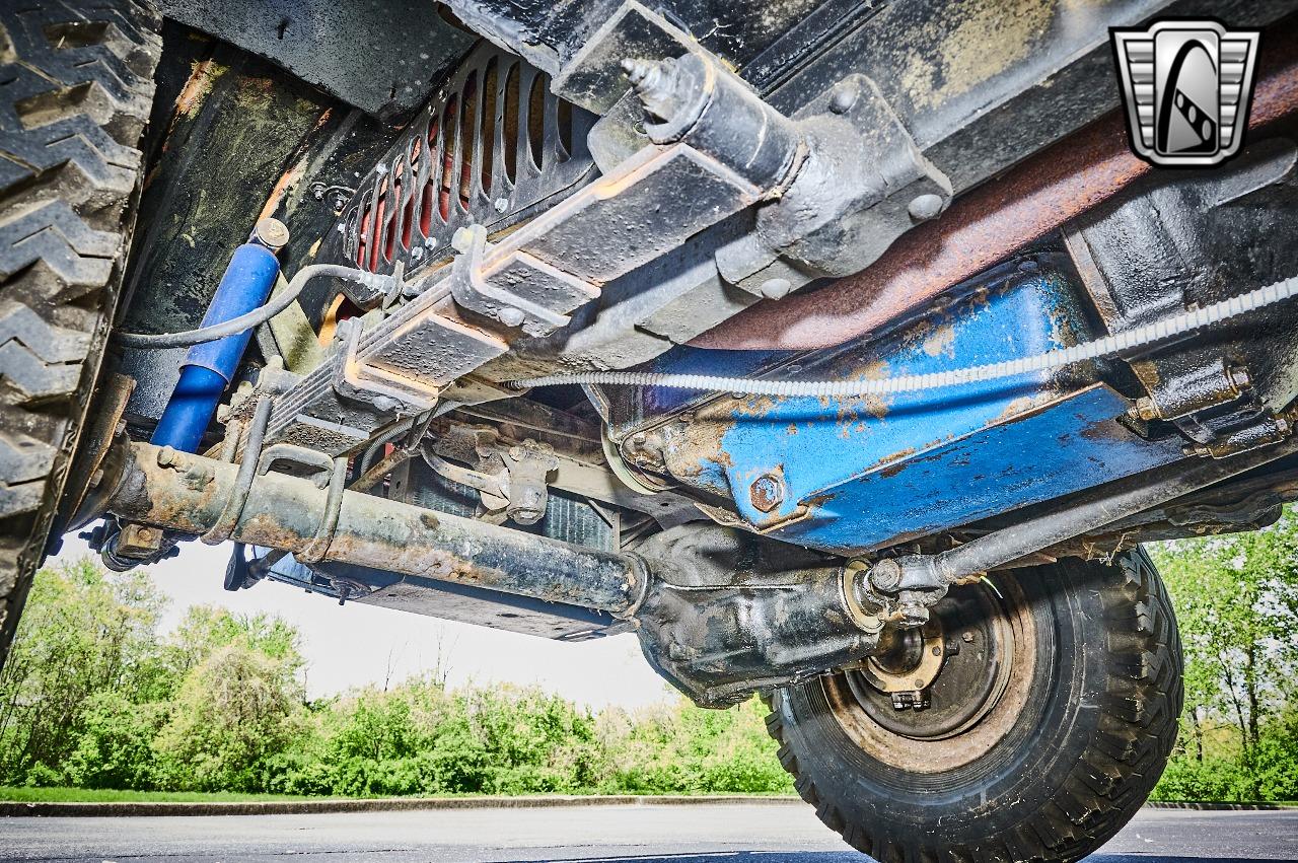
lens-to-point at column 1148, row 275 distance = 72.6 centimetres
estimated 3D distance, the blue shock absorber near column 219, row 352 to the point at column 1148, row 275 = 114.8 centimetres
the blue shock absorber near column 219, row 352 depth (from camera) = 121.6 centimetres
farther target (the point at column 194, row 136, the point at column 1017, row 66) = the point at column 194, row 136
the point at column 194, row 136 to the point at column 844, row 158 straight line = 92.7 centimetres
